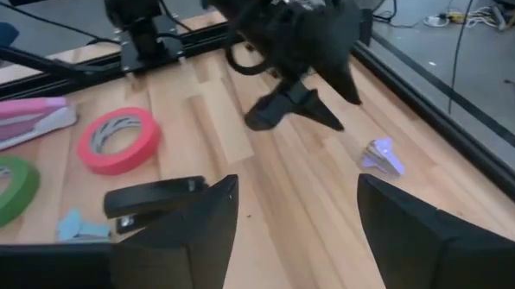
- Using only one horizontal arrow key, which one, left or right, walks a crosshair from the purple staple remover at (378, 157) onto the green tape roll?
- Left.
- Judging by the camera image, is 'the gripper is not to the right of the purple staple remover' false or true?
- True.
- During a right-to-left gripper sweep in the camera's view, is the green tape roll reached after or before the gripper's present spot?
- After.
